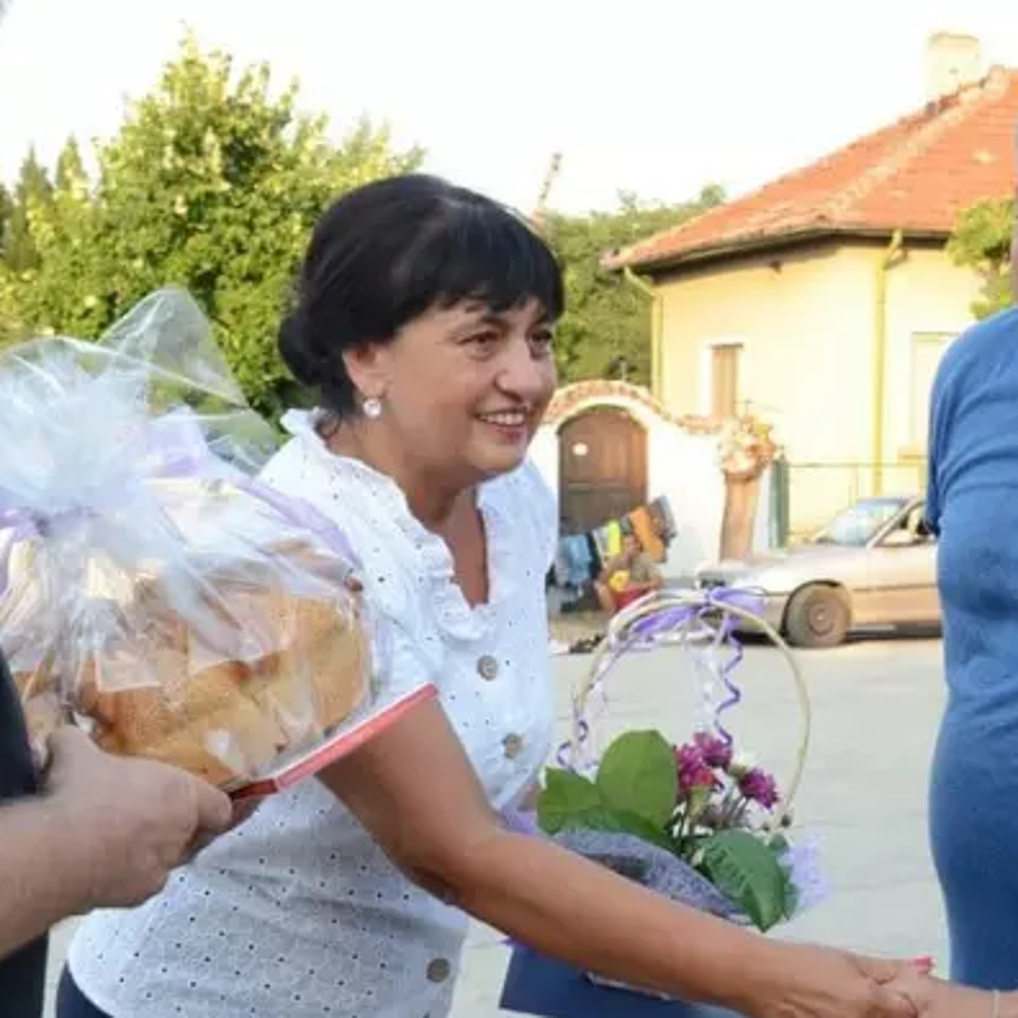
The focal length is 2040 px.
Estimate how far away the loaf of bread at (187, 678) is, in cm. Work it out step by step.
Edges: (11, 667), (372, 650)
Real size ≈ 35.4 cm
Size in the image = sqrt((372 - 11)^2 + (667 - 650)^2) = 361 px
Depth = focal length * real size / size in the image = 2040 * 35.4 / 361 = 200.0 cm
